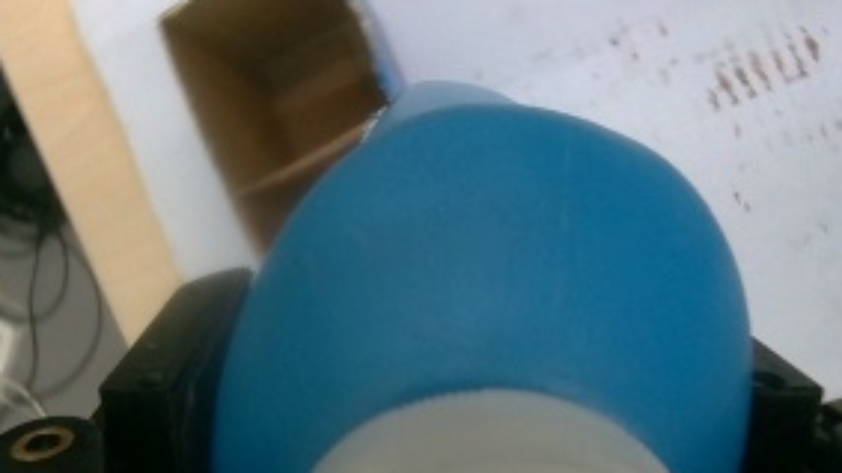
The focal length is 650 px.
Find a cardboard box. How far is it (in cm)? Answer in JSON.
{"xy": [281, 58], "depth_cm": 49.0}
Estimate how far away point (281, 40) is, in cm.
45.8
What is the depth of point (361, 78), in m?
0.483
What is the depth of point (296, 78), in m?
0.491
